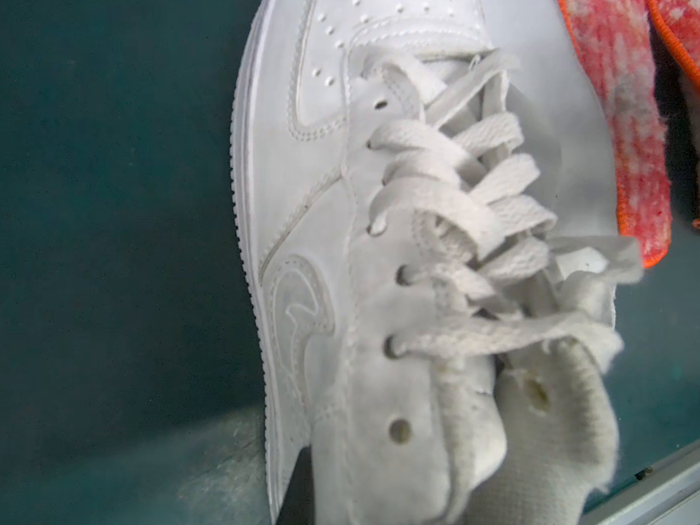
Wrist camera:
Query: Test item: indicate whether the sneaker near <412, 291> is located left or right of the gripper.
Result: right
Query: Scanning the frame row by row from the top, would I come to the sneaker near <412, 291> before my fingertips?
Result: yes
